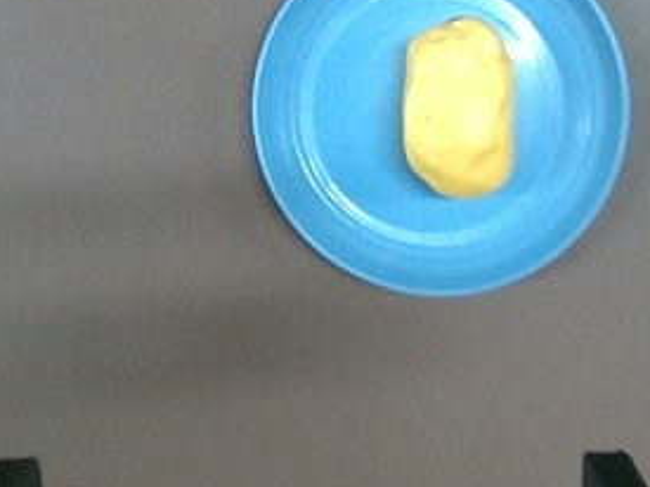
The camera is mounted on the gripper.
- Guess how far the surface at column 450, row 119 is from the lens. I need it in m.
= 0.451
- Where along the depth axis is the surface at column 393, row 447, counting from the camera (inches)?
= 20.9
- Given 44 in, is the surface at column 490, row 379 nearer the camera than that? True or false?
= true
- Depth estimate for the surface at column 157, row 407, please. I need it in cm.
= 54.3
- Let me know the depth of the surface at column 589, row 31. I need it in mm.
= 466
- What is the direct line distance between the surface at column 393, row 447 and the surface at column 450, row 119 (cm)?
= 19.5
